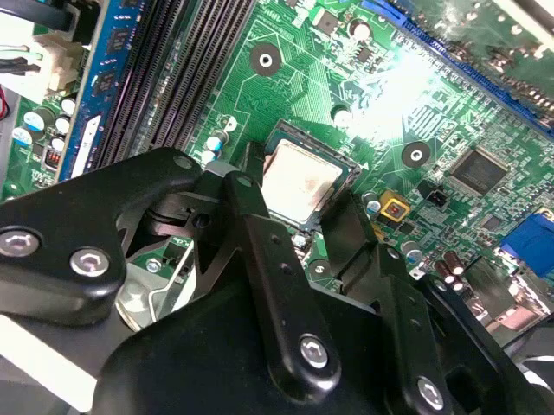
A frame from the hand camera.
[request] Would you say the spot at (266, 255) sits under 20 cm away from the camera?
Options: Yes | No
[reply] Yes
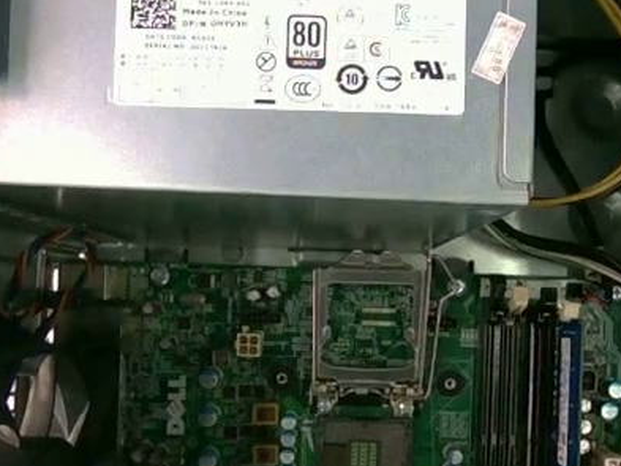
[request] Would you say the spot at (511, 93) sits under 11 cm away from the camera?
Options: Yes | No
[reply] No
